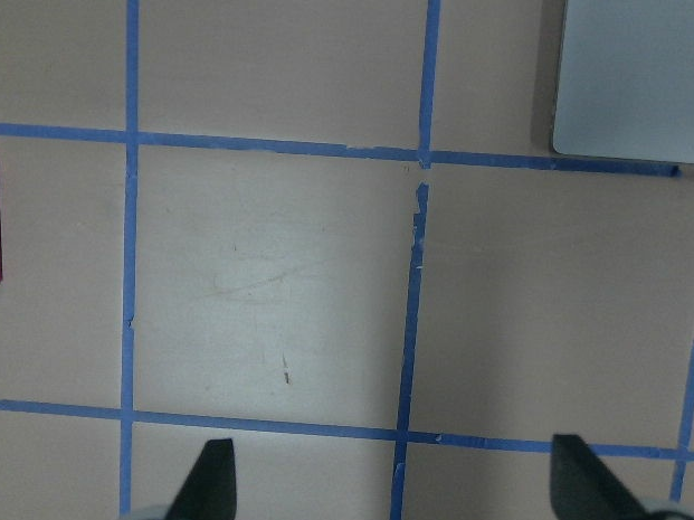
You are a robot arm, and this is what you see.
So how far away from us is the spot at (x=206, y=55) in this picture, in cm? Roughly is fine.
43 cm
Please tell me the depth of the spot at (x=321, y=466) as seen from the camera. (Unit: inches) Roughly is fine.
19 in
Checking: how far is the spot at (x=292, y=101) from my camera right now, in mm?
437 mm
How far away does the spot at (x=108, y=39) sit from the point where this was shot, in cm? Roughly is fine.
44 cm
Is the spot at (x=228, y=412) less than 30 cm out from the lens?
no
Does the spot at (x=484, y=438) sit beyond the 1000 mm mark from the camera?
no
